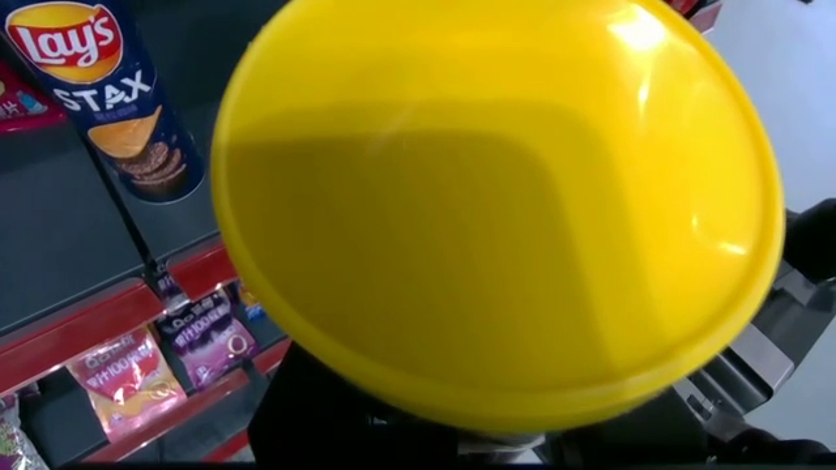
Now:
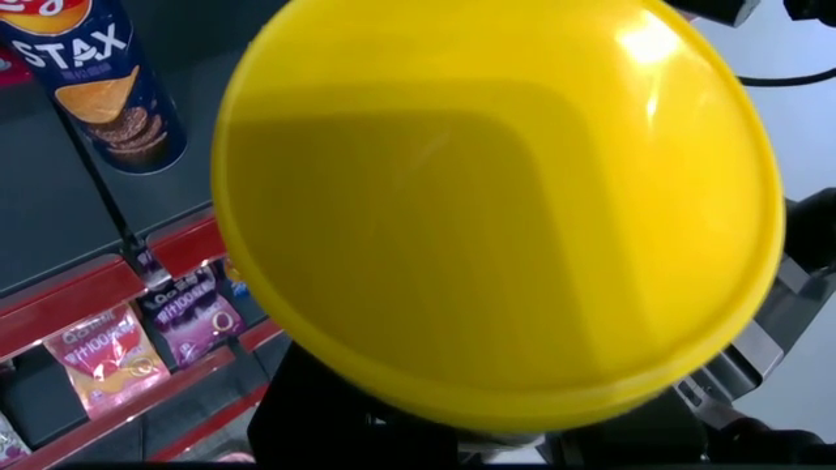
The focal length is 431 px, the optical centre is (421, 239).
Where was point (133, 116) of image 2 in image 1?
[156, 151]
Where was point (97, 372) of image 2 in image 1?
[117, 396]
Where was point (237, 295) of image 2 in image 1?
[251, 318]
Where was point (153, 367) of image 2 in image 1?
[171, 390]
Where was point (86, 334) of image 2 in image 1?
[108, 359]
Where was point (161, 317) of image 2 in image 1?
[178, 341]
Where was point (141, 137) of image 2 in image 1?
[163, 169]
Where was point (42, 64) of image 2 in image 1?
[78, 108]
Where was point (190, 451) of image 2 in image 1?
out of view
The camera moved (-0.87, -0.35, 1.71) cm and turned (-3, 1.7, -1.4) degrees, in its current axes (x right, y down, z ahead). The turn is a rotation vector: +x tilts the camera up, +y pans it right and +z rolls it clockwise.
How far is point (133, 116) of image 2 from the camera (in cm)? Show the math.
Same point in image 1: (156, 151)
Lens distortion: small
Without the rotation = (156, 151) rotated by (3, -1.7, 1.4) degrees = (137, 118)
Disparity in x = 137 - 133 = 4 px, too small to triangulate
Estimated depth: about 28.4 cm
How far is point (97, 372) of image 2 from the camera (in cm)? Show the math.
Same point in image 1: (117, 396)
Lens distortion: small
Without the rotation = (117, 396) rotated by (3, -1.7, 1.4) degrees = (99, 366)
Disparity in y = 366 - 372 = -6 px, too small to triangulate
Estimated depth: about 62.1 cm
